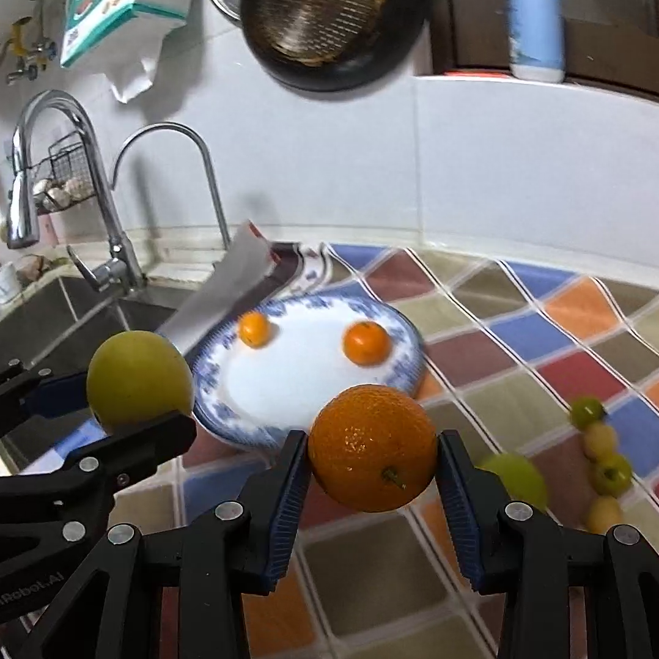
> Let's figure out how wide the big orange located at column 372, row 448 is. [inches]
1.5in
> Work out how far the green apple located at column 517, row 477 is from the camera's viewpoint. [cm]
18.5cm
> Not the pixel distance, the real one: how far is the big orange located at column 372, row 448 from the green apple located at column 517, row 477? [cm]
12.4cm
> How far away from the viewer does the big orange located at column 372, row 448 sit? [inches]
4.0in
